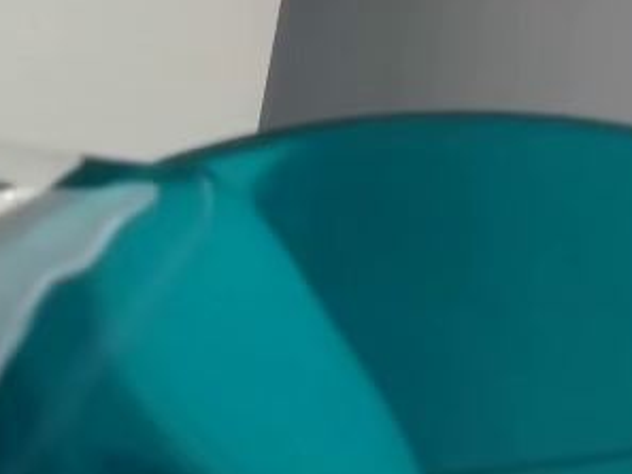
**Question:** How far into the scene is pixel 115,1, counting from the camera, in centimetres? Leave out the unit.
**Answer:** 33.4

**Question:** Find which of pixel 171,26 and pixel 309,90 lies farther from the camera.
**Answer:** pixel 309,90

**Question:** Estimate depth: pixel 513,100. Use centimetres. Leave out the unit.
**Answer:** 47.7

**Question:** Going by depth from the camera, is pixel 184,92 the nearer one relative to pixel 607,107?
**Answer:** Yes.

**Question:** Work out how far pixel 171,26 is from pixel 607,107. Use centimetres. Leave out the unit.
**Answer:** 17.5

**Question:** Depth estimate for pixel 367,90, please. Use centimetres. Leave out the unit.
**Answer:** 50.7

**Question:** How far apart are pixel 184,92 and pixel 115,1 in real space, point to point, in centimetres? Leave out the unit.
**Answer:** 3.5

